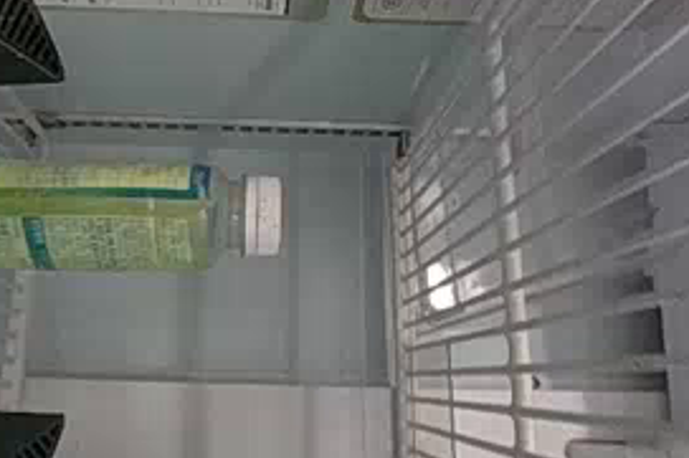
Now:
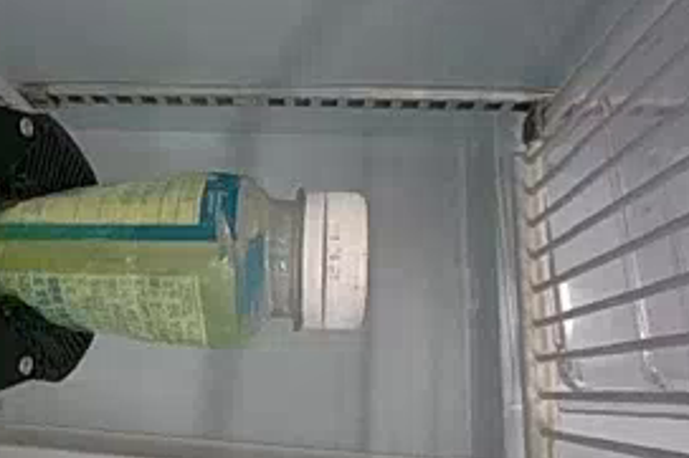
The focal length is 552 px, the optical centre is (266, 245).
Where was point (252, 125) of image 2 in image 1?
[210, 143]
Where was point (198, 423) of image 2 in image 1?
[175, 358]
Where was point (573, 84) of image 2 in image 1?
[422, 122]
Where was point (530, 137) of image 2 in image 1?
[400, 155]
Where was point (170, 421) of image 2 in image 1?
[154, 357]
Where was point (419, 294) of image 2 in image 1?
[329, 263]
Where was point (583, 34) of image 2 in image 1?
[425, 92]
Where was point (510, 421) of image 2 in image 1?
[389, 350]
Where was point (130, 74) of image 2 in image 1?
[123, 107]
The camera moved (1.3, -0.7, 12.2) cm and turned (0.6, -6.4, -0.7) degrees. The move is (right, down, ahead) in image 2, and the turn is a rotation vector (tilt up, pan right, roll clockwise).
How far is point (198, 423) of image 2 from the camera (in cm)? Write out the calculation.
In image 1: (175, 358)
Lens distortion: small
With the camera's turn undone = (175, 358) rotated by (-0.6, 6.4, 0.7) degrees = (236, 362)
Shift in y = 362 − 423 = -61 px
Pixels from centre = 362 − 245 = 117 px
Depth = (focal length × move down − pixels from centre × move ahead) / shift = (552 × (-0.7) − 117 × 12.2) / (-61) = (-386.4 − 1427.4) / (-61) = -1813.8 / (-61) = 29.7 cm
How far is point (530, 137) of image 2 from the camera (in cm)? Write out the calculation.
In image 1: (400, 155)
Lens distortion: small
With the camera's turn undone = (400, 155) rotated by (-0.6, 6.4, 0.7) degrees = (468, 160)
Shift in x = 468 − 530 = -62 px
Pixels from centre = 468 − 266 = 202 px
Depth = (focal length × move right − pixels from centre × move ahead) / shift = (552 × 1.3 − 202 × 12.2) / (-62) = (717.6 − 2464.4) / (-62) = -1746.8 / (-62) = 28.2 cm
